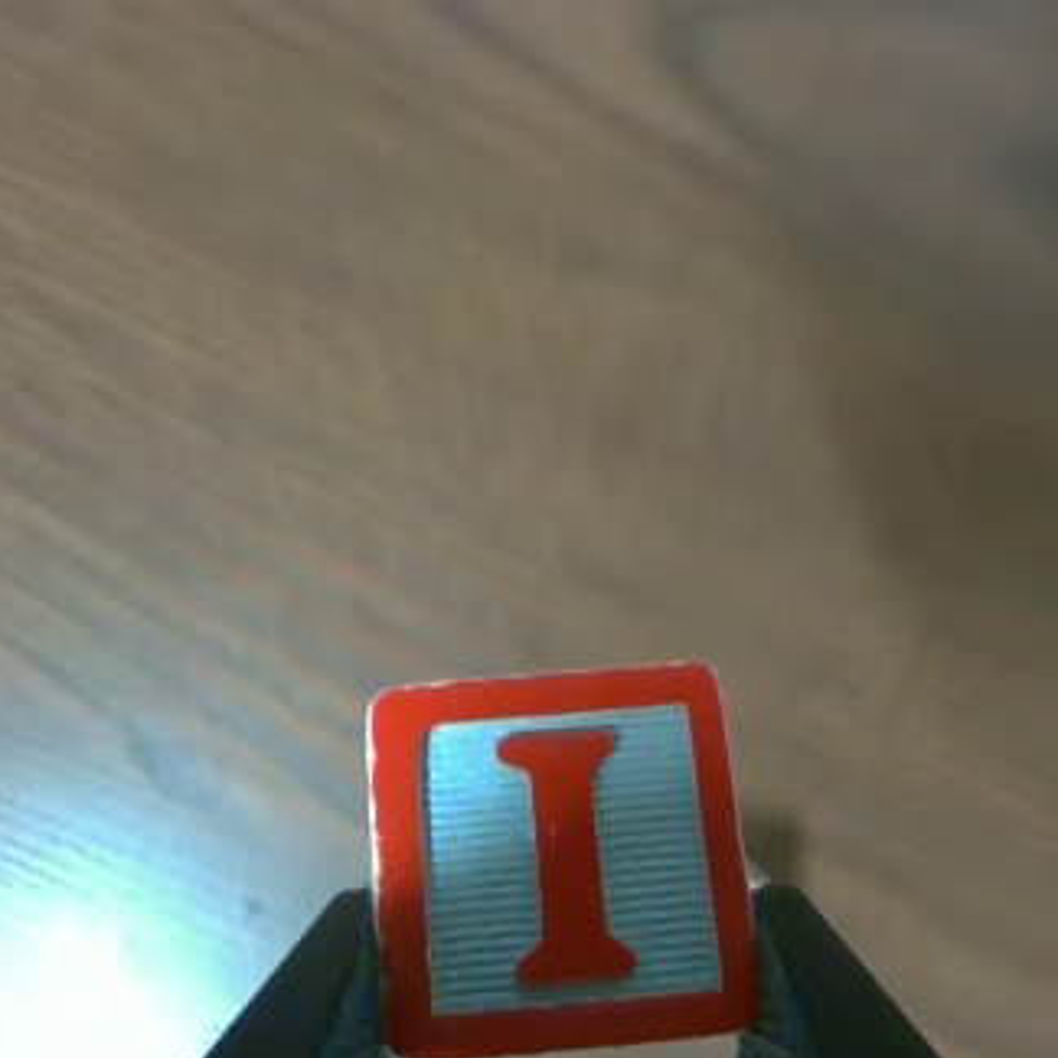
1. Does the width of the block @ (x=556, y=844) exceed 2 centimetres? Yes or no?
Yes.
2. Camera distance of the block @ (x=556, y=844) (cm)?
9 centimetres.
